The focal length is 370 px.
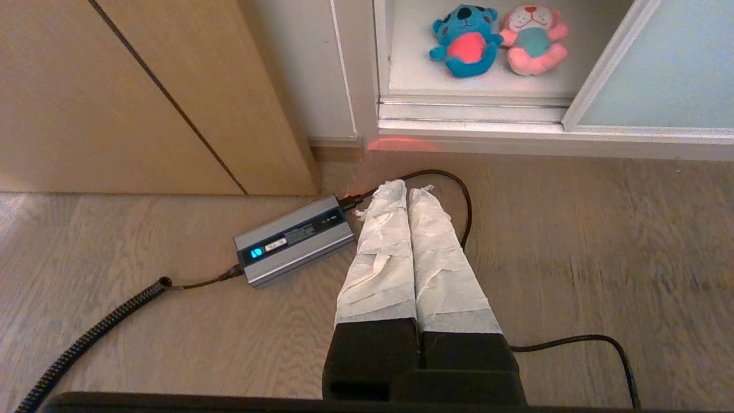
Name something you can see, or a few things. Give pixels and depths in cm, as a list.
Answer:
- grey charger box (292, 240): 75.0 cm
- teal-blue plush toy (465, 39): 79.5 cm
- pink plush toy (533, 39): 78.9 cm

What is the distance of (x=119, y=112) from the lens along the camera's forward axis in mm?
577

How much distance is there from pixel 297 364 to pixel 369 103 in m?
0.521

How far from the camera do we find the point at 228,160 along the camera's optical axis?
2.292 feet

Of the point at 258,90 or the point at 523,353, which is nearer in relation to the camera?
the point at 258,90

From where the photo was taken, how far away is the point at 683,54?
600 millimetres

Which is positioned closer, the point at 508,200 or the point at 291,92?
the point at 291,92

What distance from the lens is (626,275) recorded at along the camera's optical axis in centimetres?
72.2

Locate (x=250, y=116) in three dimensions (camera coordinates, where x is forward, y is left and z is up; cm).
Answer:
(57.5, 17.7, 14.5)

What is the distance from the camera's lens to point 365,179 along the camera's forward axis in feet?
2.805

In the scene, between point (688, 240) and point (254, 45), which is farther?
point (688, 240)

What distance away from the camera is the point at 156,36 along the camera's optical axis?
0.442 metres

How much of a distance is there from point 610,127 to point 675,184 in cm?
19.2

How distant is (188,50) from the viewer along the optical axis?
45.8cm

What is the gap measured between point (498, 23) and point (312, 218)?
0.640 meters

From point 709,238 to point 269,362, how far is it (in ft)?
2.963

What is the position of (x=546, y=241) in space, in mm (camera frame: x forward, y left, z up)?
(762, -370, -65)

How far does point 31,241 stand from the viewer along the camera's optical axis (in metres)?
0.861
